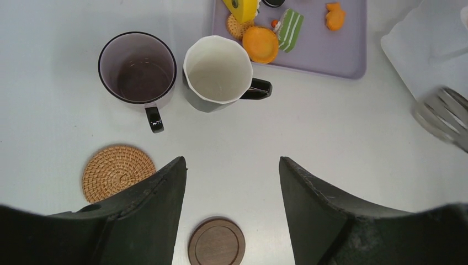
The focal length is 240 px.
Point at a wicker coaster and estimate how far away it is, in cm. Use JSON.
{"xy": [121, 165], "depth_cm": 34.3}
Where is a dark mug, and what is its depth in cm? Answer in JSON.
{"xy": [219, 81], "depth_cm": 36.5}
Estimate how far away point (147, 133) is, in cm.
35.9
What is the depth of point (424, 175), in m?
0.490
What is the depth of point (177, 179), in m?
0.124
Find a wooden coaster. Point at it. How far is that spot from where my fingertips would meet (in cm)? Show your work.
Where the fingertips would meet: pixel (232, 161), depth ≈ 14.9 cm
Wooden coaster: pixel (217, 245), depth ≈ 36.7 cm
Forward = object depth − fingertip depth = 36.7 − 14.9 = 21.8 cm
Right of the fingertips ≈ -2.7 cm
Down from the fingertips ≈ 15.6 cm
Distance = √(forward² + right² + down²) = √(21.8² + (-2.7)² + 15.6²) = 26.9 cm
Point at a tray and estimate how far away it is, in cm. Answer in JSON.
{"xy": [329, 52], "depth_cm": 45.2}
